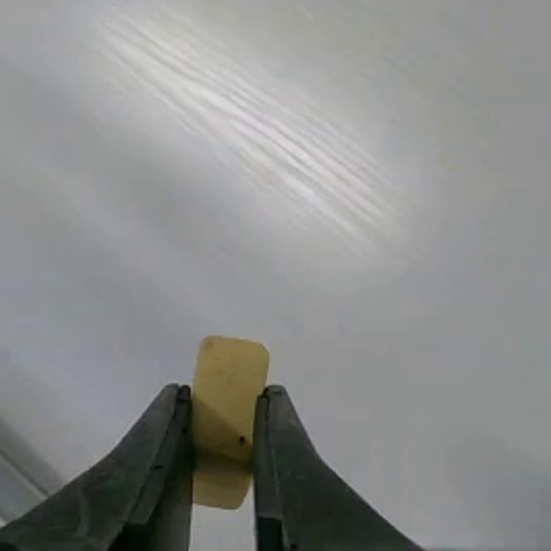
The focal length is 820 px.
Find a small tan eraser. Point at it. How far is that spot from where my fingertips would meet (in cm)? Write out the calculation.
Where the fingertips would meet: at (224, 403), depth ≈ 14.9 cm
Small tan eraser: at (226, 382), depth ≈ 14.3 cm
Forward = object depth − fingertip depth = 14.3 − 14.9 = -0.6 cm
Right of the fingertips ≈ 0.1 cm
Down from the fingertips ≈ -0.4 cm
Total distance = √(forward² + right² + down²) = √((-0.6)² + 0.1² + (-0.4)²) = 0.7 cm
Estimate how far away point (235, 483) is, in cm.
14.4
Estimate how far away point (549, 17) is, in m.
0.388
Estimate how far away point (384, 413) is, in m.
0.406
